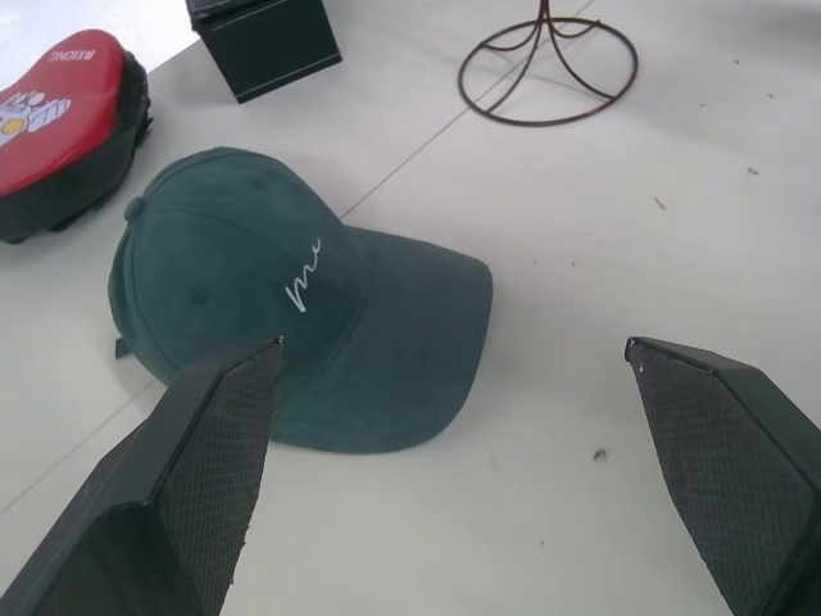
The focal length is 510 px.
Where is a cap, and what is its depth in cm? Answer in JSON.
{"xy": [271, 295], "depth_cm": 27.5}
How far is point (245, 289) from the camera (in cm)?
27.1
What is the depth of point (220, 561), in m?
0.07
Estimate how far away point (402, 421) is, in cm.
29.0
